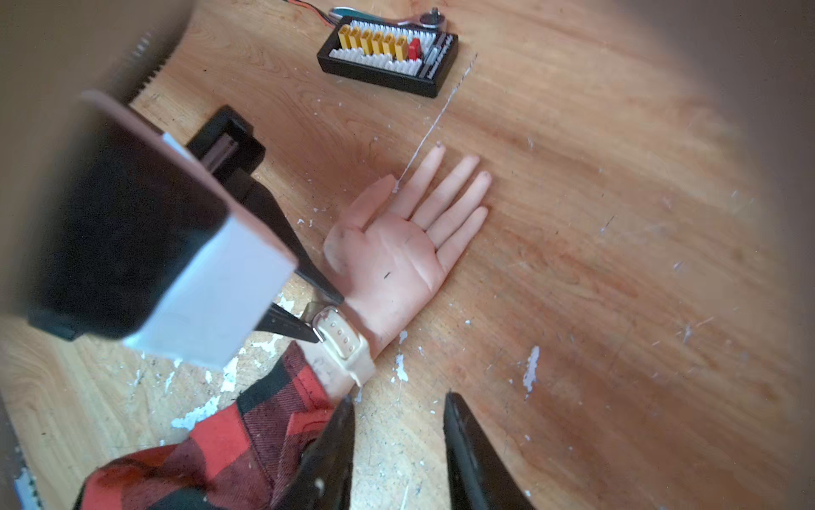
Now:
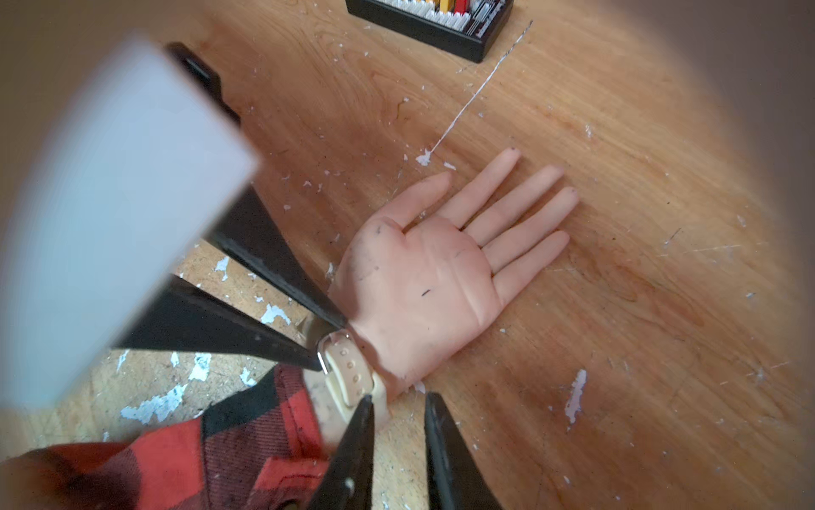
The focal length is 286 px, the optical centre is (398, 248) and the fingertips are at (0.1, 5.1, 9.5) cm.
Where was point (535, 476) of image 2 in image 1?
[501, 438]
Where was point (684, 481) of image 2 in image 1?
[625, 428]
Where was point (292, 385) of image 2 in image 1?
[298, 364]
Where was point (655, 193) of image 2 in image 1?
[590, 188]
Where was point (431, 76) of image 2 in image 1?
[395, 115]
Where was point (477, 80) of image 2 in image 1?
[434, 113]
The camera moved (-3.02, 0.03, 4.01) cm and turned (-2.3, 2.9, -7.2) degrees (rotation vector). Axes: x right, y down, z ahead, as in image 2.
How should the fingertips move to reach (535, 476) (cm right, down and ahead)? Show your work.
In image 1: (501, 438)
Lens distortion: small
Without the rotation = (501, 438) rotated by (2.3, -2.9, 7.2) degrees = (460, 429)
Disparity in x = 460 − 535 = -75 px
Pixels from centre = 460 − 398 = 62 px
Depth = (focal length × move right − pixels from centre × move ahead) ÷ disparity = (286 × (-3.02) − 62 × 4.01) ÷ (-75) = (-863.72 − 248.62) ÷ (-75) = -1112.34 ÷ (-75) = 14.8 cm
Right of the camera ≈ 7.1 cm
Down from the camera ≈ 11.0 cm
From the fingertips = (right, down, depth) − fingertips = (7.1, 11.0, 14.8) − (0.1, 5.1, 9.5) = (7.0, 5.9, 5.3) cm
If I closed now, would that point be between the fingertips? no
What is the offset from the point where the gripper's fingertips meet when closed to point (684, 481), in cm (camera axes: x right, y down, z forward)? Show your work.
In image 1: (625, 428)
Lens distortion: small
Without the rotation = (625, 428) rotated by (2.3, -2.9, 7.2) degrees = (575, 431)
Disparity in x = 575 − 684 = -109 px
Pixels from centre = 575 − 398 = 177 px
Depth = (focal length × move right − pixels from centre × move ahead) ÷ disparity = (286 × (-3.02) − 177 × 4.01) ÷ (-109) = (-863.72 − 709.77) ÷ (-109) = -1573.49 ÷ (-109) = 14.4 cm
Right of the camera ≈ 14.5 cm
Down from the camera ≈ 10.9 cm
From the fingertips = (right, down, depth) − fingertips = (14.5, 10.9, 14.4) − (0.1, 5.1, 9.5) = (14.4, 5.8, 4.9) cm
If I closed now, would that point be between the fingertips? no
